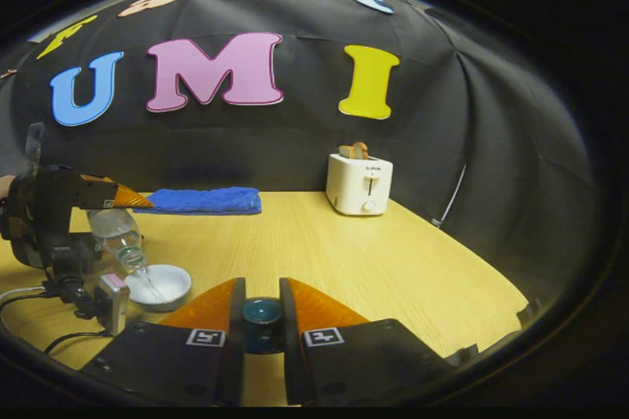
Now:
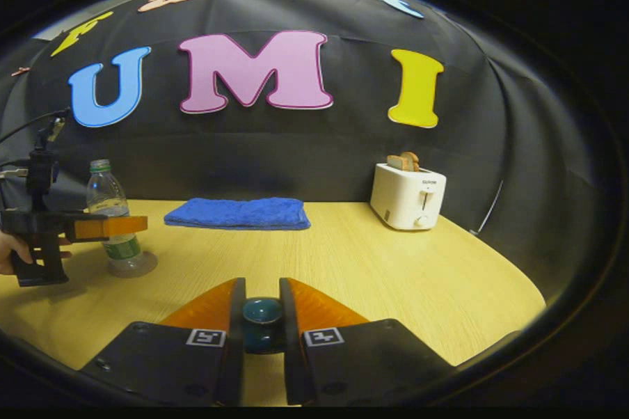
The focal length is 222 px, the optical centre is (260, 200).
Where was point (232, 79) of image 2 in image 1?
[192, 80]
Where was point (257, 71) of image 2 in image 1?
[215, 72]
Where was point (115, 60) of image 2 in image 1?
[91, 64]
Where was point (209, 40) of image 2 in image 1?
[173, 45]
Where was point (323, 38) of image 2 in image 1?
[278, 38]
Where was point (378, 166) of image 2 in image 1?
[330, 157]
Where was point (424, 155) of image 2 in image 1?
[377, 145]
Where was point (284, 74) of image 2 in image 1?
[238, 74]
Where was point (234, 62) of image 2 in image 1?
[195, 64]
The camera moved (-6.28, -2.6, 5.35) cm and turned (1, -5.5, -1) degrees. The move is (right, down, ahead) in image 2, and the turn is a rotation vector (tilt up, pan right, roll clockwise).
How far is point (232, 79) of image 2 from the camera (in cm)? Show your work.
Match in image 1: (192, 80)
Lens distortion: too large to triangulate
Depth by eye ≈ 50.4 cm
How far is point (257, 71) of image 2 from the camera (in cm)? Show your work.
Match in image 1: (215, 72)
Lens distortion: too large to triangulate
Depth by eye ≈ 49.0 cm
